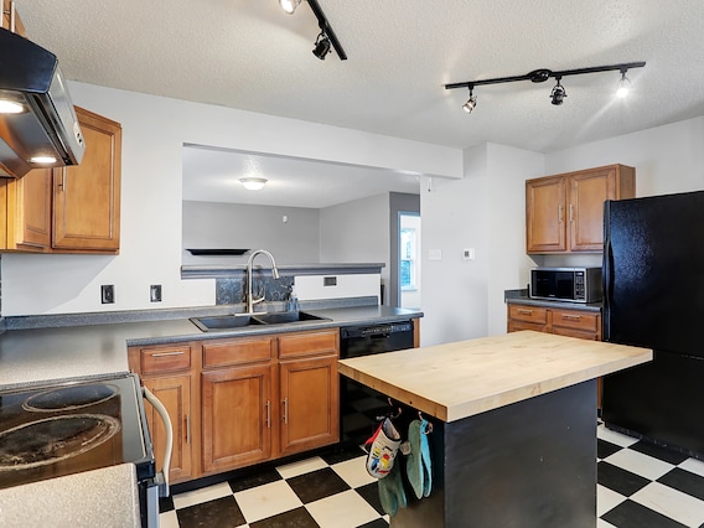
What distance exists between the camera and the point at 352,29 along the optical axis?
1.90 m

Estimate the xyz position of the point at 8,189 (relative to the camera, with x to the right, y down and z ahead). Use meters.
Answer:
(-1.19, -0.26, 1.47)

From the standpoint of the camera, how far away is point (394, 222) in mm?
6418

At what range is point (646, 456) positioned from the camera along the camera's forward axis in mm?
2525

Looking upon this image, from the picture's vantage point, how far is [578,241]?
11.5 feet

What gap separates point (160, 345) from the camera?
6.88ft

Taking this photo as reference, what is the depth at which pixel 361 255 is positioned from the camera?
703 centimetres

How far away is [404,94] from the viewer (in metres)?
2.63

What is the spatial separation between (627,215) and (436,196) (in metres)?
1.85

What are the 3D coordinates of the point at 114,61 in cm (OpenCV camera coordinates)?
(-122, -105, 219)

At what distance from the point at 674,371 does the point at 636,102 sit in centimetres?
177

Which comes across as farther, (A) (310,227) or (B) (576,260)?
(A) (310,227)

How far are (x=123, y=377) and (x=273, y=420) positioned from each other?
1129 millimetres

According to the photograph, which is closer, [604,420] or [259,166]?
[604,420]

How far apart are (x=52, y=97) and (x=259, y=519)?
6.26 feet

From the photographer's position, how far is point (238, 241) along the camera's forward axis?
7.40 metres

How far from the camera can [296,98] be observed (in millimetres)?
2677

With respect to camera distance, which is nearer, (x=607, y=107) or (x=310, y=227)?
(x=607, y=107)

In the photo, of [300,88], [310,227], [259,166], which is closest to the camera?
[300,88]

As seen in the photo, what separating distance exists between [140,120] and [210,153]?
1.50m

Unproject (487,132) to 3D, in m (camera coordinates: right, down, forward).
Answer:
(1.12, -1.08, 3.39)

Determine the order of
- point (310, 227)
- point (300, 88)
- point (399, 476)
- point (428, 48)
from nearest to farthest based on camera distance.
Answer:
point (399, 476)
point (428, 48)
point (300, 88)
point (310, 227)

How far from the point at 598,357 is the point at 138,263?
248cm
